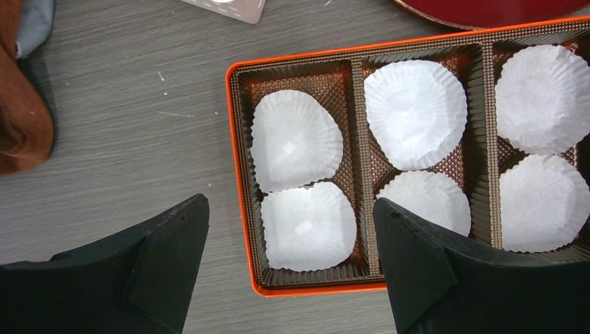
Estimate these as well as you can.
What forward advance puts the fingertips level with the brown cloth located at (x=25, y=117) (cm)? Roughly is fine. 14 centimetres forward.
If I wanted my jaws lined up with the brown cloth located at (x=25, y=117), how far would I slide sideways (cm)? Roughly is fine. I'd say 26 centimetres left.
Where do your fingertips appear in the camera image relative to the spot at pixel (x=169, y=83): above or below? In the camera image, the fingertips are below the spot at pixel (x=169, y=83).
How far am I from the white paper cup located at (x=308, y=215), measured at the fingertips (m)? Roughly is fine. That's about 0.15 metres.
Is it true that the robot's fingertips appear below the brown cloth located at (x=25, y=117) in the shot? Yes.
